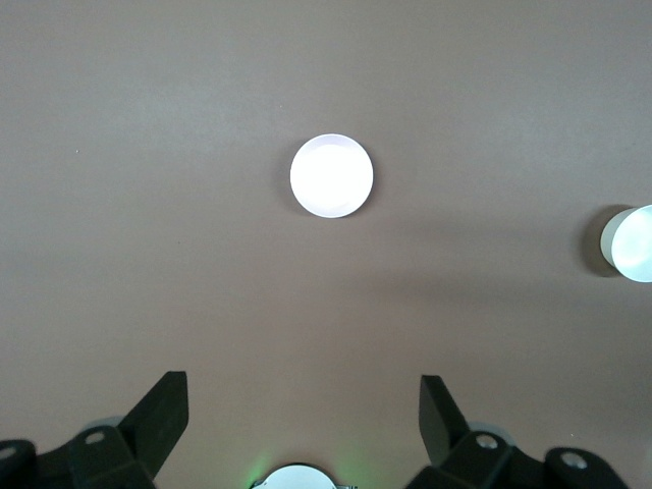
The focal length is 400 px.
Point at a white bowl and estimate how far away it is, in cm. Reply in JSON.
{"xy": [331, 173], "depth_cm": 60.6}
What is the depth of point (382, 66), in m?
0.579
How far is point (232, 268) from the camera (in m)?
0.647
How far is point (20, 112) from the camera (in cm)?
60.1
